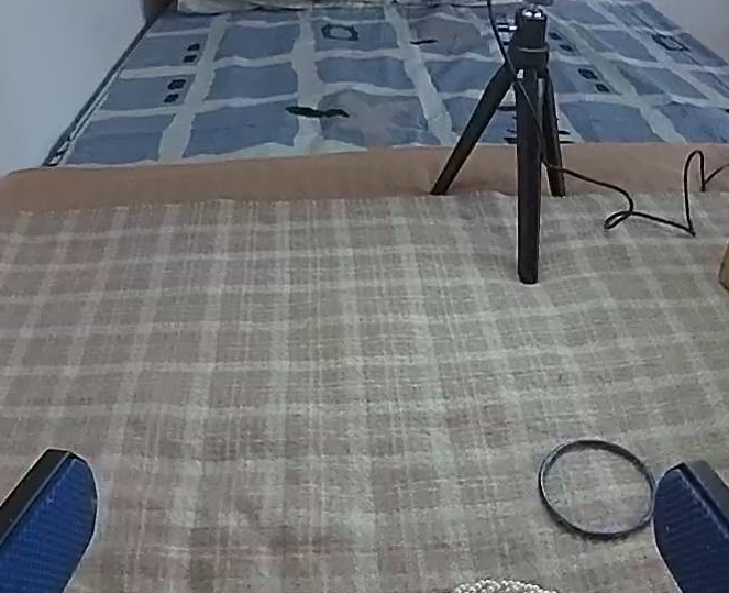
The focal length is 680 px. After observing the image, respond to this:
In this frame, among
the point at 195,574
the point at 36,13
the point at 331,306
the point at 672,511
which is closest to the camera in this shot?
the point at 672,511

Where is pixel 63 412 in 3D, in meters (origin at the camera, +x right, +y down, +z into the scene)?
(-0.191, 0.075, 0.398)

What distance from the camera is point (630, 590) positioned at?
0.308 meters

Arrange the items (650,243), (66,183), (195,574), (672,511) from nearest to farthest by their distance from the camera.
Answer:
(672,511)
(195,574)
(650,243)
(66,183)

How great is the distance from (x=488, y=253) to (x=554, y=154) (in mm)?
118

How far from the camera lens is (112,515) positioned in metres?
0.343

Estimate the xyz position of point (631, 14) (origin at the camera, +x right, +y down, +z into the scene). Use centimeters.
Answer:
(52.8, -55.1, 118.2)

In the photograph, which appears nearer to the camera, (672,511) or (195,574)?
(672,511)

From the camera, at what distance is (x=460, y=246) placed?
541mm

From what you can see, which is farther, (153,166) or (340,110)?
(340,110)

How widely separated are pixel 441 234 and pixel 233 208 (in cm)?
18.1

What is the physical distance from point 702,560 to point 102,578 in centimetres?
31.2

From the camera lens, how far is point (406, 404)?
1.356 ft

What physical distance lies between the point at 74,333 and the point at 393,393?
0.757 feet

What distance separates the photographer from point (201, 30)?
3.518 ft

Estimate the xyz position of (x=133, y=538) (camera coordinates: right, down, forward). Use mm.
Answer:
(-123, 130, 333)

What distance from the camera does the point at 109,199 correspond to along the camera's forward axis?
0.592m

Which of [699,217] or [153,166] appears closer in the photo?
[699,217]

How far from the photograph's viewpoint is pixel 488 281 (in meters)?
0.507

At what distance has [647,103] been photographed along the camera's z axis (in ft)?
2.679

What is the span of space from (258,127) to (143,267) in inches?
11.30

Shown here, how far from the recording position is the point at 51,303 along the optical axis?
1.584 feet

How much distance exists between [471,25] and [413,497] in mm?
908
